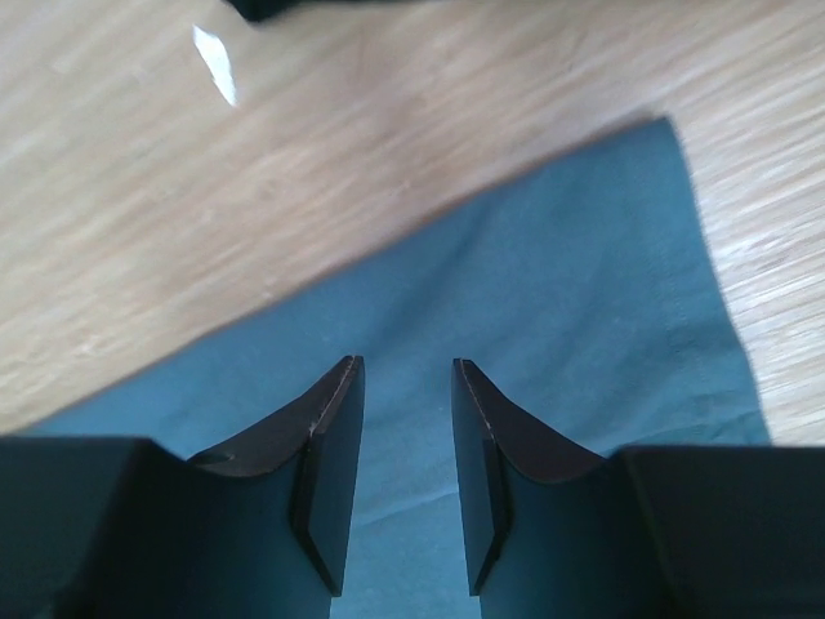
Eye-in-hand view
> how far is the cloth @ x=569, y=280 off the gripper centerline, left or right? (in cm)
6.2 cm right
> How far is the cloth @ x=569, y=280 beyond where the jaws currently end, along the gripper axis? (in cm)
5.2 cm
